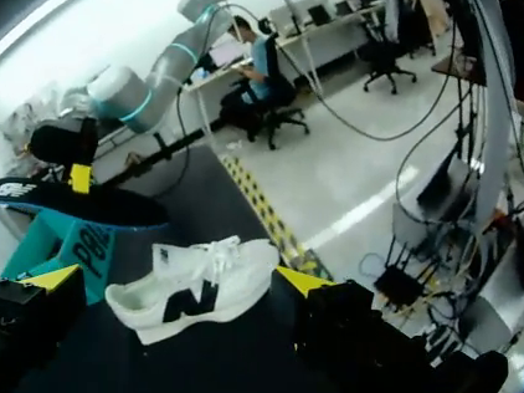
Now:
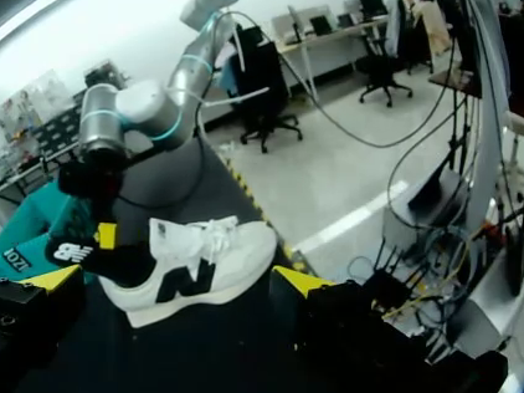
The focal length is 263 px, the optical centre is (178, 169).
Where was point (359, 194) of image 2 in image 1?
[368, 187]
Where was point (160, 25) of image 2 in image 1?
[159, 27]
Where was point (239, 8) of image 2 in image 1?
[236, 1]
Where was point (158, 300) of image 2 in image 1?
[165, 320]
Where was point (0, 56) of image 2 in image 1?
[1, 71]
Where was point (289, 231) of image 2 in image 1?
[300, 229]
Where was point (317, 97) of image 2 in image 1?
[321, 89]
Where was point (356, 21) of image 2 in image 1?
[355, 8]
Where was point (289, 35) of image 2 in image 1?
[289, 27]
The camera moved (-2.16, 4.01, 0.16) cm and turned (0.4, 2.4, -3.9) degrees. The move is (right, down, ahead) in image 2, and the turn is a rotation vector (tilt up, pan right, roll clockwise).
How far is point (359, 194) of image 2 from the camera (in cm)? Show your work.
Same point in image 1: (368, 187)
Lens distortion: too large to triangulate
Depth by eye ≈ 136.4 cm
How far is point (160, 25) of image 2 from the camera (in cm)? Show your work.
Same point in image 1: (159, 27)
Lens distortion: too large to triangulate
Depth by eye ≈ 289.6 cm
